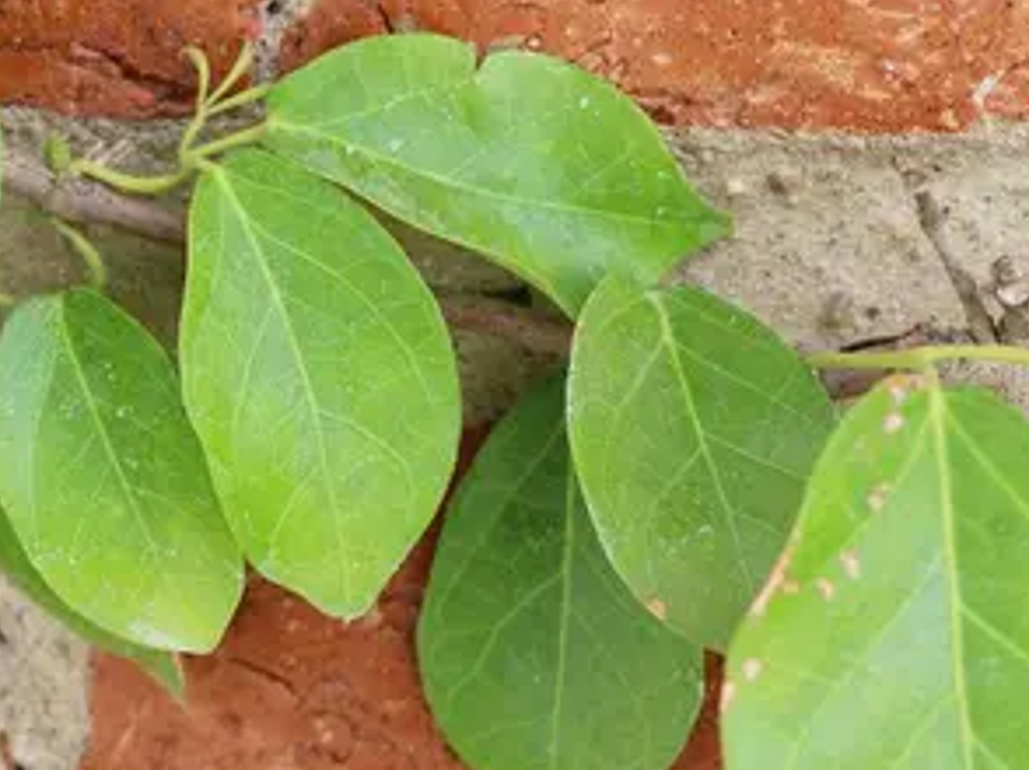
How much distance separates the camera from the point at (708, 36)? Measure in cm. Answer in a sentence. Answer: The point at (708, 36) has a depth from the camera of 60.9 centimetres.
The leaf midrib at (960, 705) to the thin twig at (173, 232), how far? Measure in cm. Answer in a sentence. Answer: The distance from the leaf midrib at (960, 705) to the thin twig at (173, 232) is 15.5 centimetres.
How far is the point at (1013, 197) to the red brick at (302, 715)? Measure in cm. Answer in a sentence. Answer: The straight-line distance between the point at (1013, 197) and the red brick at (302, 715) is 15.4 centimetres.
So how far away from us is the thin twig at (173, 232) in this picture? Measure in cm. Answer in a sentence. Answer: The estimated depth of the thin twig at (173, 232) from the camera is 60.1 centimetres.
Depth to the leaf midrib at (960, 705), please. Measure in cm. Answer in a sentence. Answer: The distance from the camera to the leaf midrib at (960, 705) comes out to 53.7 centimetres.
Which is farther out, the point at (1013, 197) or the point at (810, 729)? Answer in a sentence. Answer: Between the point at (1013, 197) and the point at (810, 729), the object deeper in the scene is the point at (1013, 197).
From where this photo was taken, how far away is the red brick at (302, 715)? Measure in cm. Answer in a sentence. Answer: In camera coordinates, the red brick at (302, 715) has a depth of 63.5 centimetres.
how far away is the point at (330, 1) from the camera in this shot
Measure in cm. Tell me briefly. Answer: The point at (330, 1) is at a depth of 60.4 centimetres.
